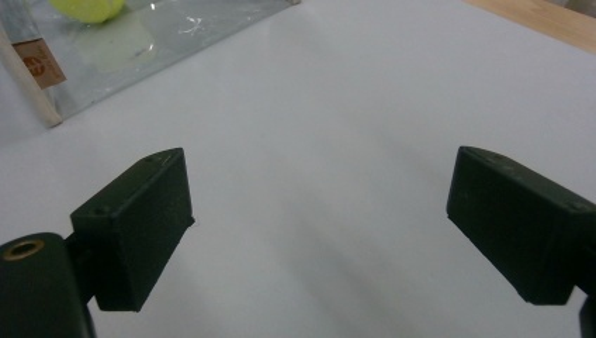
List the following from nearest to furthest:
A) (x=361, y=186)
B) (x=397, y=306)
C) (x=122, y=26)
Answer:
(x=397, y=306), (x=361, y=186), (x=122, y=26)

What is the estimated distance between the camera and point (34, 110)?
0.771ft

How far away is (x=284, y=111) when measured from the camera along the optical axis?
224mm

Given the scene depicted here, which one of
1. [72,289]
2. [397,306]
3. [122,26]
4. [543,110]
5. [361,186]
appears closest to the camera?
[72,289]

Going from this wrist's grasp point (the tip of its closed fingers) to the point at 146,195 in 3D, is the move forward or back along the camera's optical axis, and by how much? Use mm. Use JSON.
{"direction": "back", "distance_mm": 38}

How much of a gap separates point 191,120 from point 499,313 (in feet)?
0.721

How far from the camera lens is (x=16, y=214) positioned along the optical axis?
185 mm

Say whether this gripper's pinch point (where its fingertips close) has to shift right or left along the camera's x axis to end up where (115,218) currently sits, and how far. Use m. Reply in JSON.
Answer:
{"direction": "left", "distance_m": 0.047}

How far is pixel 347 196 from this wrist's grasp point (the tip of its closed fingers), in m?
0.077

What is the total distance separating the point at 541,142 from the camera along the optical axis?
0.202 m

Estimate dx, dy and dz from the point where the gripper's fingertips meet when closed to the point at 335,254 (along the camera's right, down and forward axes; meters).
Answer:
(0.012, 0.038, 0.055)

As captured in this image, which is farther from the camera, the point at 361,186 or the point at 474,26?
the point at 474,26

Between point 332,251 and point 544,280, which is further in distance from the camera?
point 332,251

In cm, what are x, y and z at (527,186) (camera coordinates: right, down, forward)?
(5.5, 0.4, 7.2)

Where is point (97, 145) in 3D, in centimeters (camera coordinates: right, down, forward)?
(-14.0, -1.7, 21.3)

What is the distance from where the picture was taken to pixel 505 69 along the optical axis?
0.241 m

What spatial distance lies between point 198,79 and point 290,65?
0.075m

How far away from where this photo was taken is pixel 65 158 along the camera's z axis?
0.208 m

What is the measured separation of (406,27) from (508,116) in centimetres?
11.9

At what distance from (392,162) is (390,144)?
15 millimetres

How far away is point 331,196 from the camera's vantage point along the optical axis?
0.186 meters

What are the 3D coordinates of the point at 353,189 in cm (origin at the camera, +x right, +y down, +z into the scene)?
(3.5, 1.2, 18.8)

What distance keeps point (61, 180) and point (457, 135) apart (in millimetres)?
266

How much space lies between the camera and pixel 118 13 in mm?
305

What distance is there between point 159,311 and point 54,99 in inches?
6.98

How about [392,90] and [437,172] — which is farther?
[392,90]

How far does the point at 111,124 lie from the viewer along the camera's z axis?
0.224 m
